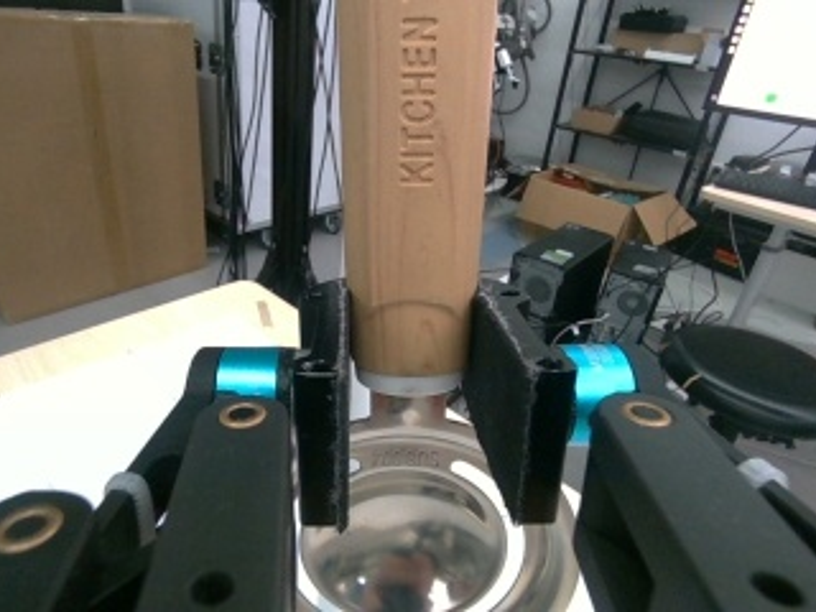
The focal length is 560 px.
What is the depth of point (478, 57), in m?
0.086
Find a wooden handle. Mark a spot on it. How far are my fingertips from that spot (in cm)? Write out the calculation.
Where the fingertips would meet: pixel (395, 337), depth ≈ 11.2 cm
Wooden handle: pixel (416, 44), depth ≈ 8.4 cm
Ahead = object depth - fingertip depth = 8.4 - 11.2 = -2.8 cm
Right of the fingertips ≈ 0.1 cm
Down from the fingertips ≈ -4.6 cm
Straight-line distance = sqrt(ahead^2 + right^2 + down^2) = sqrt((-2.8)^2 + 0.1^2 + (-4.6)^2) = 5.4 cm
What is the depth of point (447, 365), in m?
0.103
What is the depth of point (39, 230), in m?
1.740
